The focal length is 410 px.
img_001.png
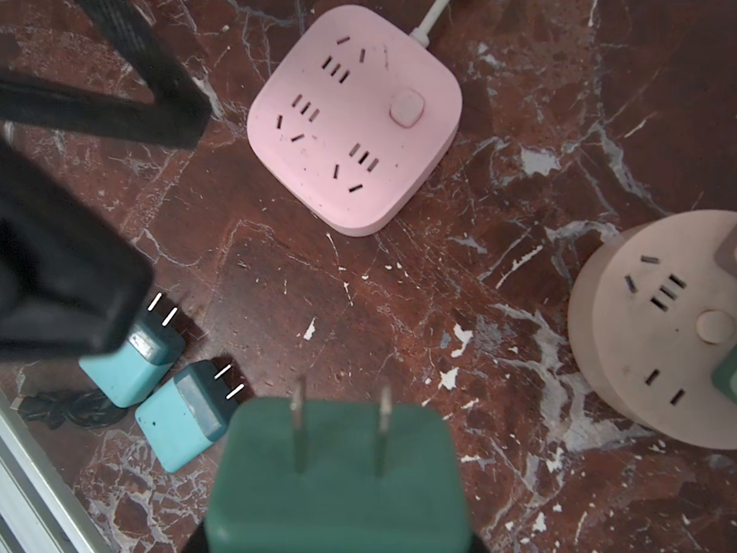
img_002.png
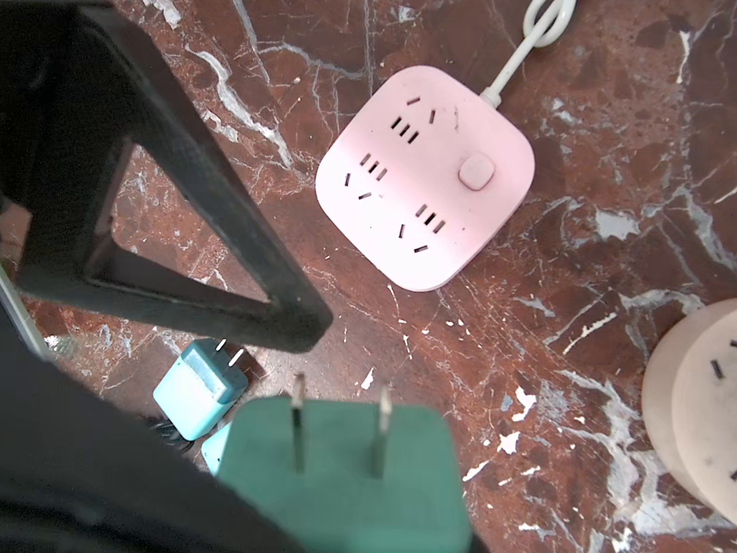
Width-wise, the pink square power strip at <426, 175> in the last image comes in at 10 cm.
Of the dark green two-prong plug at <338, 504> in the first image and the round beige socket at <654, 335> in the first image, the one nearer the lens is the dark green two-prong plug.
